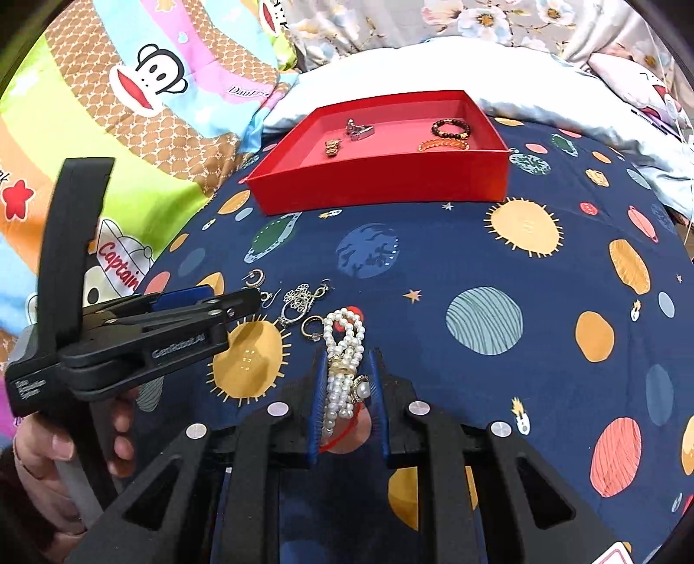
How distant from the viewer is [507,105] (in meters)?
0.284

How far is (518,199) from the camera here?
0.642 ft

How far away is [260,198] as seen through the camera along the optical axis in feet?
0.829

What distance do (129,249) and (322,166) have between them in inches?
11.67

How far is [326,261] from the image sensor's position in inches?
8.28

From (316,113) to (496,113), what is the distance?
0.288 metres

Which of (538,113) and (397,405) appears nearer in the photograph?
(397,405)

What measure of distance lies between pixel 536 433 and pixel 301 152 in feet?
1.272

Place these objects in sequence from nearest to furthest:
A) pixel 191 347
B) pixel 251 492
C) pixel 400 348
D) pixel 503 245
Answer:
pixel 251 492, pixel 191 347, pixel 400 348, pixel 503 245

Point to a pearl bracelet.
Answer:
(343, 369)

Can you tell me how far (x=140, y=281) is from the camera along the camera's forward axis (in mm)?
294

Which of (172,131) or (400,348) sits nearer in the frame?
(400,348)

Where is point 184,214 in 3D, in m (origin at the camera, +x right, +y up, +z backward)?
(-0.257, 0.121, -0.354)

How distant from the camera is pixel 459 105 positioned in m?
0.307

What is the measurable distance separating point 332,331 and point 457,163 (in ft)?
0.515

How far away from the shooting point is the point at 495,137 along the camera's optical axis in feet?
0.605

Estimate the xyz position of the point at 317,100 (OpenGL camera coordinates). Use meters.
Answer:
(-0.061, 0.375, -0.427)

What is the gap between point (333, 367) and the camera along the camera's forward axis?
12.7 centimetres
